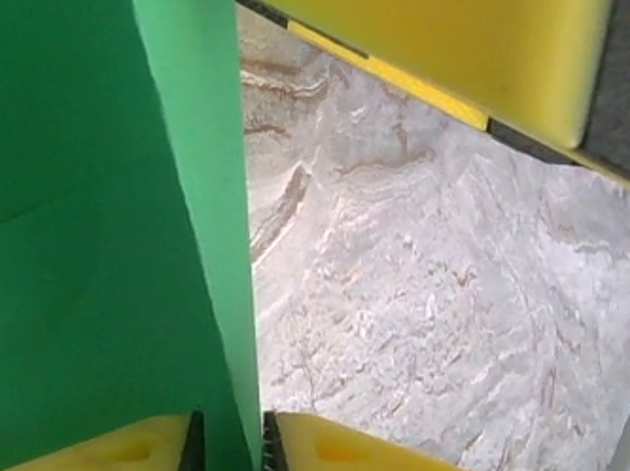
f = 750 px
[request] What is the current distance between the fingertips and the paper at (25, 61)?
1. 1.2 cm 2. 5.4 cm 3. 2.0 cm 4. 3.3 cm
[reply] 2. 5.4 cm
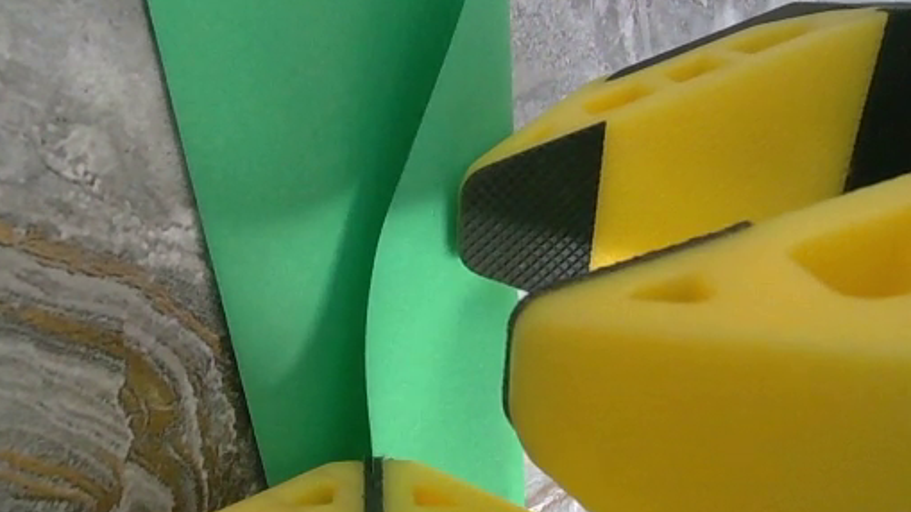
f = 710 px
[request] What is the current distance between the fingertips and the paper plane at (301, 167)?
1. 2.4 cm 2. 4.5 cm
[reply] 2. 4.5 cm
